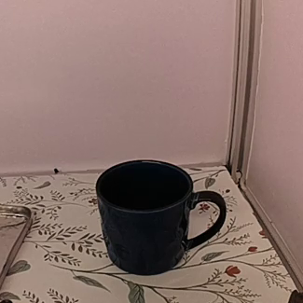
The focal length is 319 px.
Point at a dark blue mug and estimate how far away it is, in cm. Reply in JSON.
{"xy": [146, 214], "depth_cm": 25.2}
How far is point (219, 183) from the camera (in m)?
0.45
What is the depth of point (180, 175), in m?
0.30
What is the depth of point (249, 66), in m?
0.46
